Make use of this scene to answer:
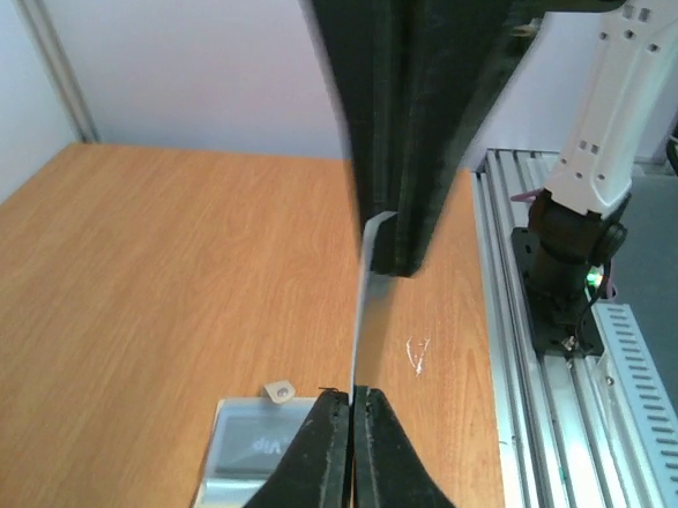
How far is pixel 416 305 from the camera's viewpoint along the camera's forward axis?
1.714 feet

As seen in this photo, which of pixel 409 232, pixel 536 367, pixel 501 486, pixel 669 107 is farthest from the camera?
pixel 669 107

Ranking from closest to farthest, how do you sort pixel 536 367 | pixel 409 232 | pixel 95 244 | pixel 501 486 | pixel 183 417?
1. pixel 409 232
2. pixel 501 486
3. pixel 183 417
4. pixel 536 367
5. pixel 95 244

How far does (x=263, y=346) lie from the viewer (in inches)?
19.07

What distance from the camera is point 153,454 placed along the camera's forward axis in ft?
1.323

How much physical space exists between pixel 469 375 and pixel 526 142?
0.466 meters

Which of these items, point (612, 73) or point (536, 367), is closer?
point (612, 73)

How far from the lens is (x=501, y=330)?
1.625 feet

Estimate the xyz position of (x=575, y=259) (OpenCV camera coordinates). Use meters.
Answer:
(0.245, 0.005, 0.461)

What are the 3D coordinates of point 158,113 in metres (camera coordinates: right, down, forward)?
(-0.314, -0.245, 0.790)

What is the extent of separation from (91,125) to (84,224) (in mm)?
284

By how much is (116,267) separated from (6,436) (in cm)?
22.1

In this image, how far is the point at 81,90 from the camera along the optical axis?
2.575ft

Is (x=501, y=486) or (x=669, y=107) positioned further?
(x=669, y=107)

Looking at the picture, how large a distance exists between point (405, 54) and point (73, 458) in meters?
0.459

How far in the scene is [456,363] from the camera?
0.466m

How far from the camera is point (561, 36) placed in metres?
0.631

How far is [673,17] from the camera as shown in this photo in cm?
28.9

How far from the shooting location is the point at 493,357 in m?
0.470

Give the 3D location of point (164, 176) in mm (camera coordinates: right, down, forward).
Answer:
(-279, -125, 726)

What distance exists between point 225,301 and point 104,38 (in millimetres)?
500

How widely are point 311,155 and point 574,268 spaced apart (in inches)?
18.87

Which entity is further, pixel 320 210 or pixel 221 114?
pixel 221 114
